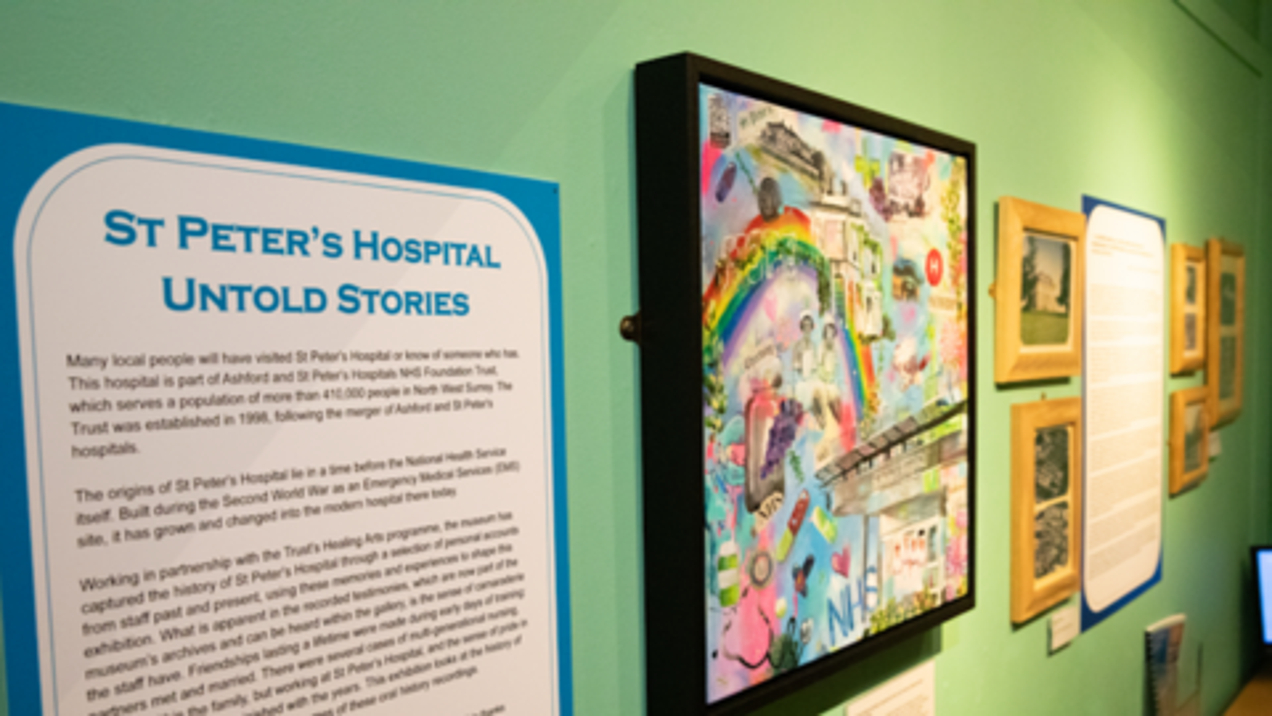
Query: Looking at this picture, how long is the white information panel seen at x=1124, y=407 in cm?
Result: Roughly 82 cm.
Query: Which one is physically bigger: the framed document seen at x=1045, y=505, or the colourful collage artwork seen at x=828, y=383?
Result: The colourful collage artwork comes out bigger.
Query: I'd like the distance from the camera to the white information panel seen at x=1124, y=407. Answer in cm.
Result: I'd estimate 220 cm.
